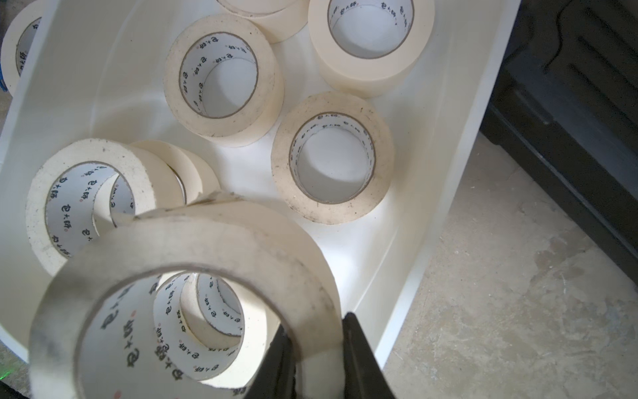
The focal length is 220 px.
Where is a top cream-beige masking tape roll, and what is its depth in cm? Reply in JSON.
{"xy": [369, 36], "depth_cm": 24.5}
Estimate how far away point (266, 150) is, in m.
0.250
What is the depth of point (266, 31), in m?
0.233
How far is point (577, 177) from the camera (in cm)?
18.3
